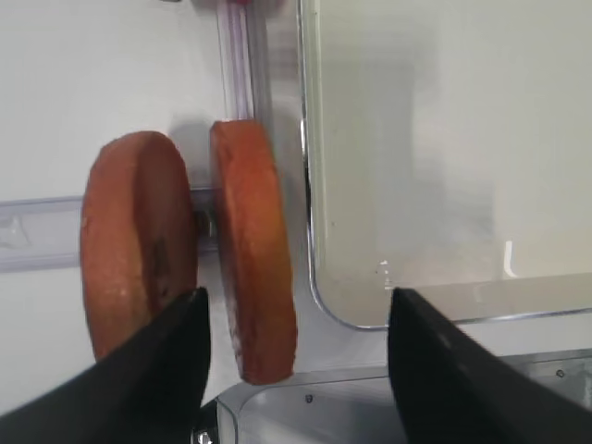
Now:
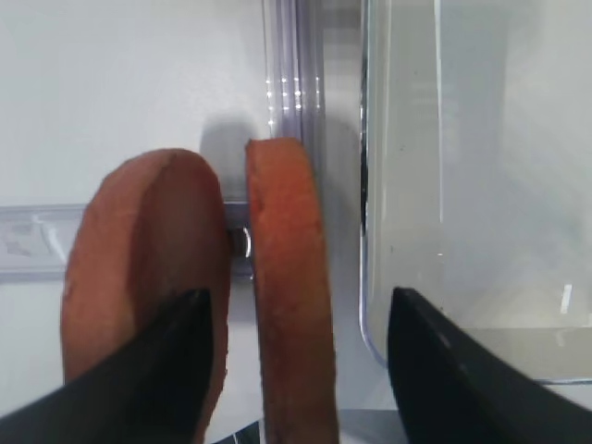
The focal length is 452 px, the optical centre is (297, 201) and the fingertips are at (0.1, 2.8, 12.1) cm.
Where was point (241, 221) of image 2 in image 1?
[204, 205]
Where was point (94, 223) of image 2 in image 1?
[101, 175]
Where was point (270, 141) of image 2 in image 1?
[233, 122]
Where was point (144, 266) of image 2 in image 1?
[143, 206]
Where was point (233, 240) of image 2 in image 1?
[198, 220]
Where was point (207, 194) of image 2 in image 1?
[178, 173]
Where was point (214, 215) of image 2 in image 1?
[183, 195]
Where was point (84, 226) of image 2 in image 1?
[93, 179]
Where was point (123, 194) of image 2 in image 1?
[121, 155]
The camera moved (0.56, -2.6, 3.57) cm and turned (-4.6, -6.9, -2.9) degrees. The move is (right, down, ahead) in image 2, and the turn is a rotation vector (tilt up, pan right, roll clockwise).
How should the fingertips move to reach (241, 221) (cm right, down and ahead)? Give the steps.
Same point in image 1: (204, 205)
Lens distortion: small
With the camera's turn undone = (204, 205) rotated by (4.6, 6.9, 2.9) degrees = (260, 166)
Shift in y = 166 − 221 = -55 px
Pixels from centre = 166 − 201 = -35 px
Depth = (focal length × move down − pixels from centre × move ahead) ÷ shift = (452 × (-2.6) − (-35) × 3.57) ÷ (-55) = (-1175.2 − (-124.95)) ÷ (-55) = -1050.25 ÷ (-55) = 19.1 cm
Right of the camera = (x − centre x) × depth ÷ focal length = (241 − 297) × 19.1 ÷ 452 = -2.4 cm
Down from the camera = (y − centre y) × depth ÷ focal length = (221 − 201) × 19.1 ÷ 452 = 0.8 cm
From the fingertips = (right, down, depth) − fingertips = (-2.4, 0.8, 19.1) − (0.1, 2.8, 12.1) = (-2.5, -2.0, 7.0) cm
Between the fingers? no
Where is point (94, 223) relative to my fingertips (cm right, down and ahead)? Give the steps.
Same point in image 1: (101, 175)
Lens distortion: small
With the camera's turn undone = (101, 175) rotated by (4.6, 6.9, 2.9) degrees = (164, 132)
Shift in y = 132 − 223 = -91 px
Pixels from centre = 132 − 201 = -69 px
Depth = (focal length × move down − pixels from centre × move ahead) ÷ shift = (452 × (-2.6) − (-69) × 3.57) ÷ (-91) = (-1175.2 − (-246.33)) ÷ (-91) = -928.87 ÷ (-91) = 10.2 cm
Right of the camera = (x − centre x) × depth ÷ focal length = (94 − 297) × 10.2 ÷ 452 = -4.6 cm
Down from the camera = (y − centre y) × depth ÷ focal length = (223 − 201) × 10.2 ÷ 452 = 0.5 cm
From the fingertips = (right, down, depth) − fingertips = (-4.6, 0.5, 10.2) − (0.1, 2.8, 12.1) = (-4.7, -2.3, -1.9) cm
Between the fingers? no
